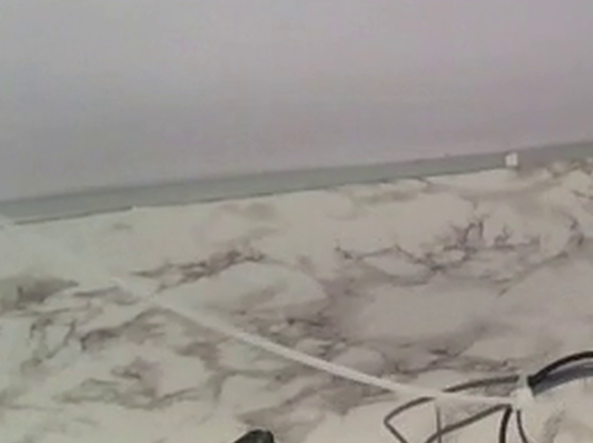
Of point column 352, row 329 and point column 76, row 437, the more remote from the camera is point column 352, row 329.
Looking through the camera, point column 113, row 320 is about 25.6 inches away.
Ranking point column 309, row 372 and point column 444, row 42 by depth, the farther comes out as point column 444, row 42.
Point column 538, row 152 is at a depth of 36.3 inches.
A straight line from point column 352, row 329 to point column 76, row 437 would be 8.5 inches long.
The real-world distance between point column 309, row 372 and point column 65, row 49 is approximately 11.1 inches.
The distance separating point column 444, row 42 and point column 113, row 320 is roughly 14.7 inches.
